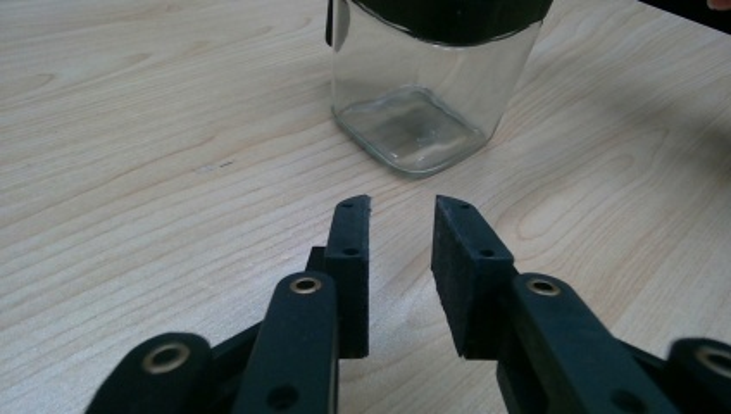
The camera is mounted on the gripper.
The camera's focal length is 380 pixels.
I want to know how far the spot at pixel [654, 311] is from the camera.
206 millimeters
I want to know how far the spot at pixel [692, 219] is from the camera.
255 millimeters
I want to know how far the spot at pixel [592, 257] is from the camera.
226 millimeters
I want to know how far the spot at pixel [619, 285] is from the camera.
214 millimeters
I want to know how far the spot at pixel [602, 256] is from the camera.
227 millimeters
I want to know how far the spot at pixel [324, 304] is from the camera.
67 millimeters
